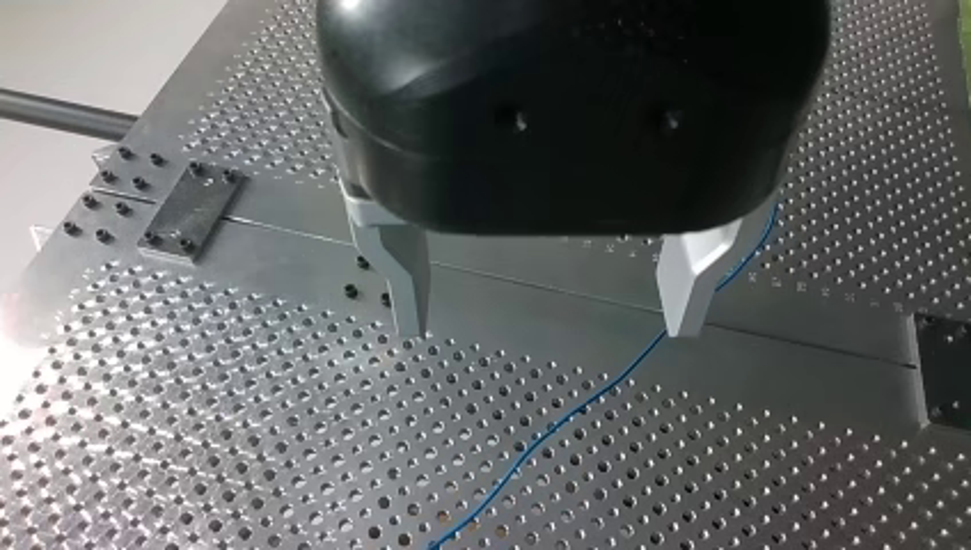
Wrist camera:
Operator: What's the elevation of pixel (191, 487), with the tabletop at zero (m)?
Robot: 0.000
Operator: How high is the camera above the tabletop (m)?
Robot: 0.465
